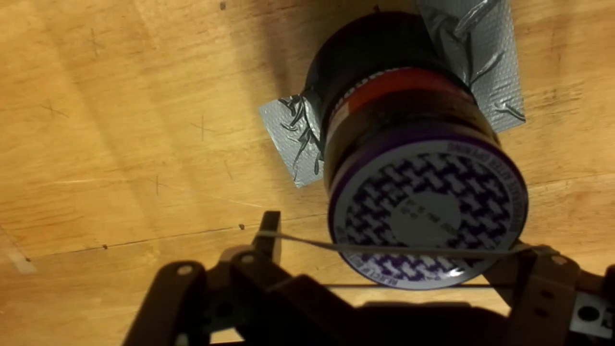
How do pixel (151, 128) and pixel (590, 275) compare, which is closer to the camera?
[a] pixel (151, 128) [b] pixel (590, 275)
[b]
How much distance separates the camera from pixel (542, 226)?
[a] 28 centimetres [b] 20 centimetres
[a]
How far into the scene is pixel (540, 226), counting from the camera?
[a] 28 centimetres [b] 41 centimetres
[a]
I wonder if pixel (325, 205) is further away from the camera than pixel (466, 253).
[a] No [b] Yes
[b]
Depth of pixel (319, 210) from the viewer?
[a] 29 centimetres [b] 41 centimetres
[a]
